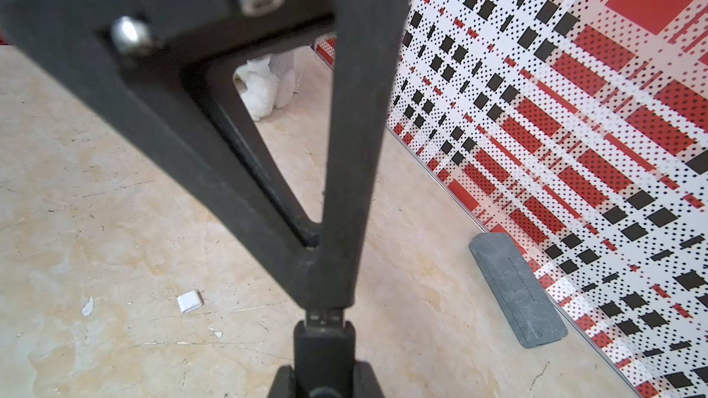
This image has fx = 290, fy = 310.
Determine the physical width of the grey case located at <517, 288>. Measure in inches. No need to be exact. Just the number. 3
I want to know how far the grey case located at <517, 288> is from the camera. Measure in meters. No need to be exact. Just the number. 0.42
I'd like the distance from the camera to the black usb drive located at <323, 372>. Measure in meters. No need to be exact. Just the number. 0.09
